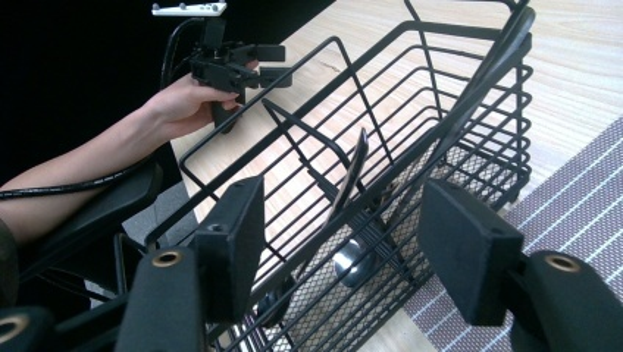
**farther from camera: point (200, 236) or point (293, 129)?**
point (293, 129)

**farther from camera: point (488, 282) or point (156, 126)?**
point (156, 126)

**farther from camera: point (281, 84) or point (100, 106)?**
point (100, 106)

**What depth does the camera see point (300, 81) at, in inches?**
18.5

